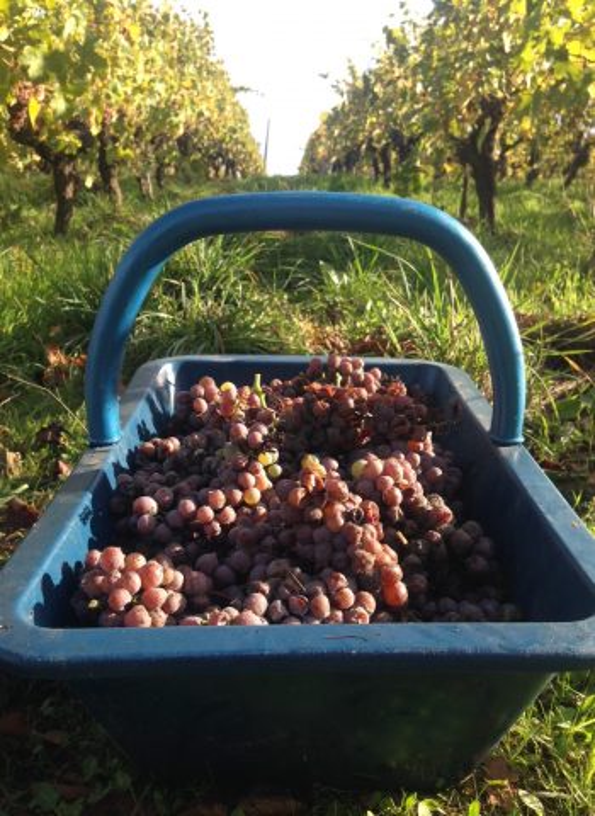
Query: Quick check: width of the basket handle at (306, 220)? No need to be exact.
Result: 31 centimeters
